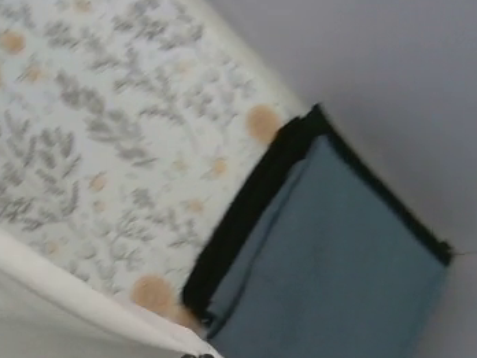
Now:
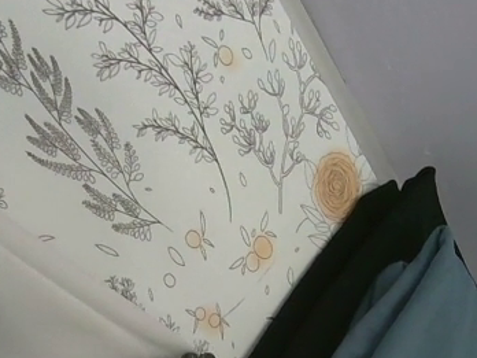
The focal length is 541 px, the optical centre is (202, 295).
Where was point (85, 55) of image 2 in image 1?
[106, 87]
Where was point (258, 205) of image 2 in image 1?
[211, 145]
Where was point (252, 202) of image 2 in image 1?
[208, 144]
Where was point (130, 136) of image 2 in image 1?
[135, 121]
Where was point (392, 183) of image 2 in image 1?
[296, 118]
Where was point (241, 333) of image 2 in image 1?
[213, 215]
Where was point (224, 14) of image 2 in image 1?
[175, 47]
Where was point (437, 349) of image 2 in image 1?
[321, 204]
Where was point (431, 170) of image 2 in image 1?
[316, 106]
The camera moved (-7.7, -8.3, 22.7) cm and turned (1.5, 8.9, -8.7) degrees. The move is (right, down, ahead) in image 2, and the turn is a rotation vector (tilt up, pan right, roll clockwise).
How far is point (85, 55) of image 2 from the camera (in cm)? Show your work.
Match in image 1: (106, 87)
Lens distortion: small
Corrected for the turn = (106, 87) rotated by (-1.5, -8.9, 8.7) degrees = (51, 77)
Disparity in x = 51 - 85 = -34 px
Pixels from centre = 51 - 202 = -151 px
Depth = (focal length × move right - pixels from centre × move ahead) / disparity = (541 × (-7.7) - (-151) × 22.7) / (-34) = (-4165.7 - (-3427.7)) / (-34) = -738 / (-34) = 21.7 cm
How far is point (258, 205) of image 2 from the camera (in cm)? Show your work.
Match in image 1: (211, 145)
Lens distortion: small
Corrected for the turn = (211, 145) rotated by (-1.5, -8.9, 8.7) degrees = (149, 156)
Disparity in x = 149 - 258 = -109 px
Pixels from centre = 149 - 202 = -53 px
Depth = (focal length × move right - pixels from centre × move ahead) / disparity = (541 × (-7.7) - (-53) × 22.7) / (-109) = (-4165.7 - (-1203.1)) / (-109) = -2962.6 / (-109) = 27.2 cm
